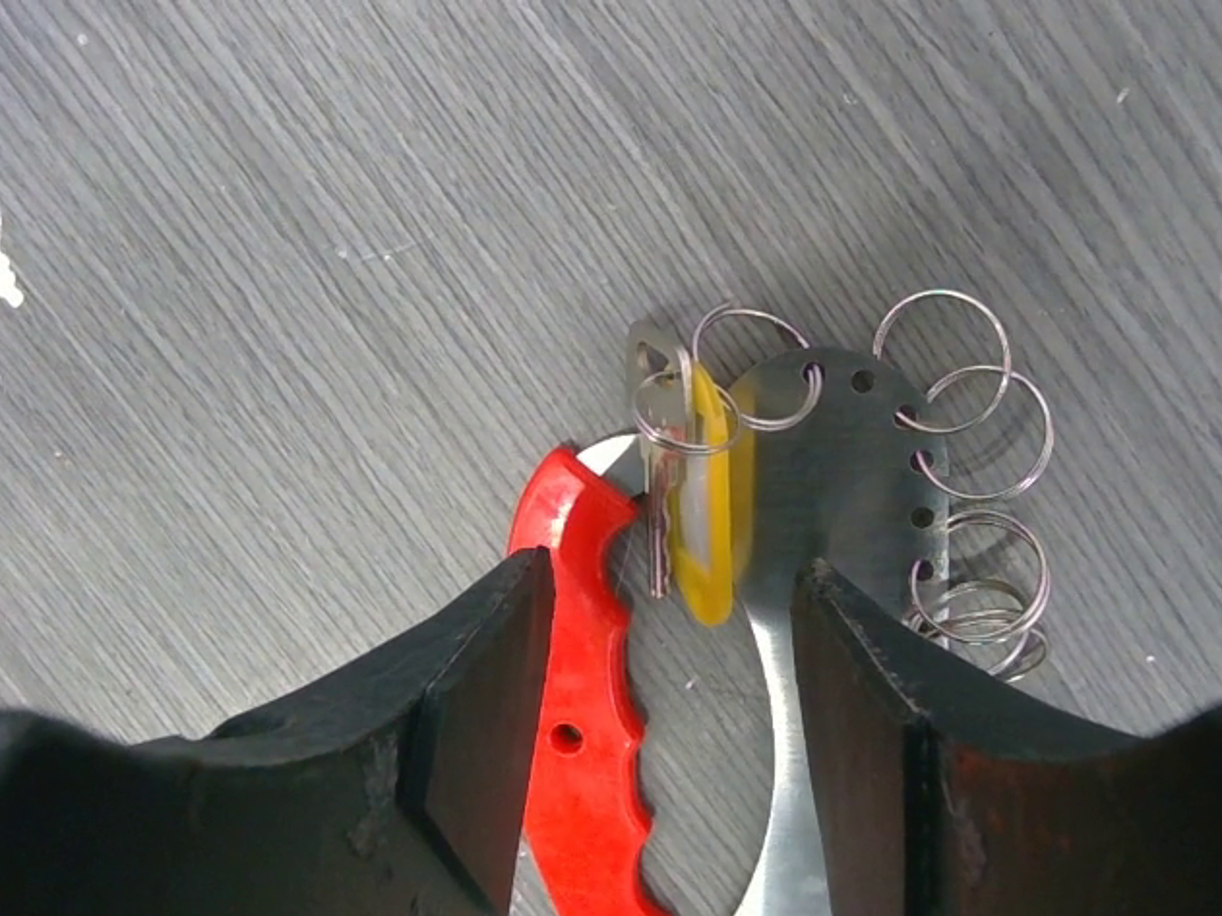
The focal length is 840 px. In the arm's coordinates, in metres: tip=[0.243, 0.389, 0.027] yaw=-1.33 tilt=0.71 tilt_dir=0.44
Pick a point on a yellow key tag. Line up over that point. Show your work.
Yellow key tag: at (698, 541)
Where the gripper would land: (671, 571)
Error right in the image ~ 0.005 m
Error up in the image ~ 0.006 m
Image right, in the arm's axes = (cos(yaw), sin(yaw)) = (cos(-1.33), sin(-1.33)) = (0.238, -0.971)
Image up, in the arm's axes = (-sin(yaw), cos(yaw)) = (0.971, 0.238)
Move = error right * image right + error up * image up = 0.005 * (0.238, -0.971) + 0.006 * (0.971, 0.238) = (0.007, -0.003) m
Goal = tip + move = (0.243, 0.389) + (0.007, -0.003) = (0.250, 0.386) m
Distance to move = sqrt(0.007**2 + (-0.003)**2) = 0.008 m
Lined up before moving (within 0.02 m)? 0.008 < 0.02, so yes
